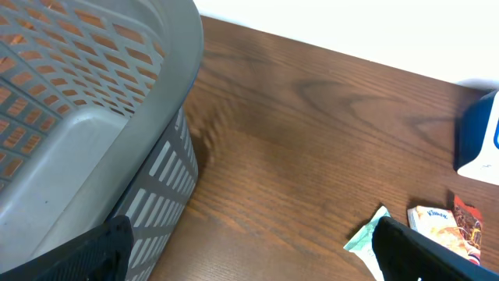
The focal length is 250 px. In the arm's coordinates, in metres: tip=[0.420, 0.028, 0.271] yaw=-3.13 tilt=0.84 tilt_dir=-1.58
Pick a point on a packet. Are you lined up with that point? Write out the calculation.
Packet: at (359, 245)
Where the gripper would land if it went straight down: (244, 239)
Gap right in the picture ≈ 0.155 m
Gap up in the picture ≈ -0.007 m
Picture right, in the arm's axes = (cos(yaw), sin(yaw)) = (cos(-3.13), sin(-3.13)) = (-1.000, -0.012)
Picture up, in the arm's axes = (-sin(yaw), cos(yaw)) = (0.012, -1.000)
Move = gap right × picture right + gap up × picture up = 0.155 × (-1.000, -0.012) + (-0.007) × (0.012, -1.000) = (-0.155, 0.005) m
New position = tip + move = (0.420, 0.028) + (-0.155, 0.005) = (0.265, 0.033) m
Length of the move = √((-0.155)² + 0.005²) = 0.155 m
Lined up (within 0.02 m)? 0.155 ≥ 0.02, so no
